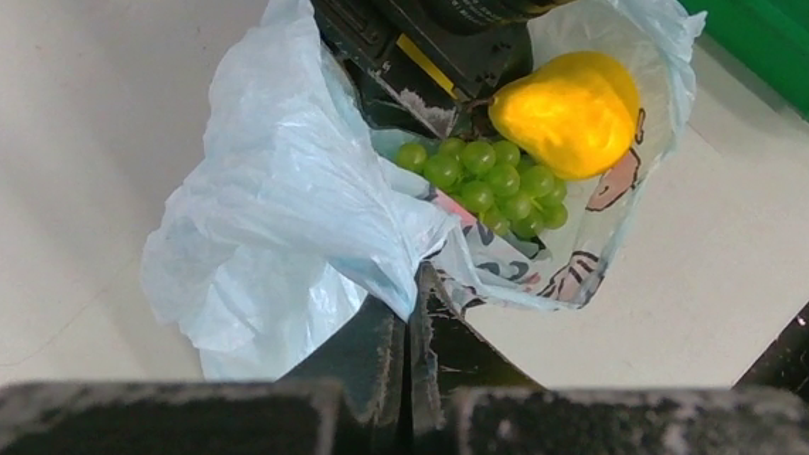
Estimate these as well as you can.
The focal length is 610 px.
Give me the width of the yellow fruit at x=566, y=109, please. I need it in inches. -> 2.7 in
